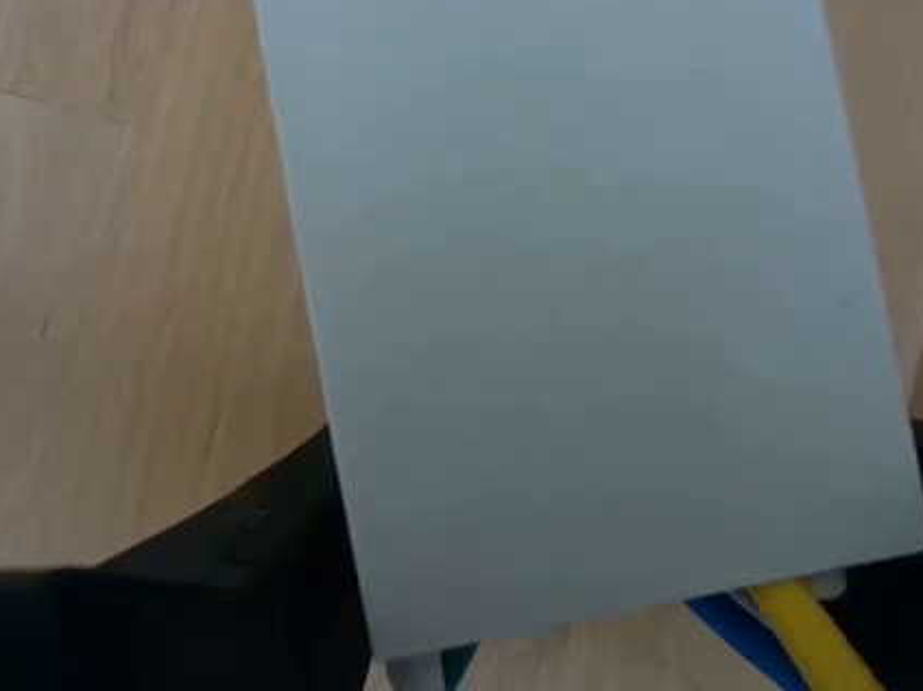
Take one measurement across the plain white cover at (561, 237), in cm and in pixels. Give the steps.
Physical size ≈ 5.8 cm
Edges: (308, 284), (855, 184)
Apparent size = √((855 − 308)² + (284 − 184)²) = 556 px
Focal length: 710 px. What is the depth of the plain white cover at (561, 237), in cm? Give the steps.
Distance from the camera = focal length × physical size ÷ apparent size = 710 × 5.8 ÷ 556 = 7.4 cm
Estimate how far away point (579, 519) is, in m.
0.07
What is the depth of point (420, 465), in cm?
7.1
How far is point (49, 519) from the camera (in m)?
0.11
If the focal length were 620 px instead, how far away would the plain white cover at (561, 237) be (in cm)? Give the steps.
Distance from the camera = focal length × physical size ÷ apparent size = 620 × 5.8 ÷ 556 = 6.5 cm
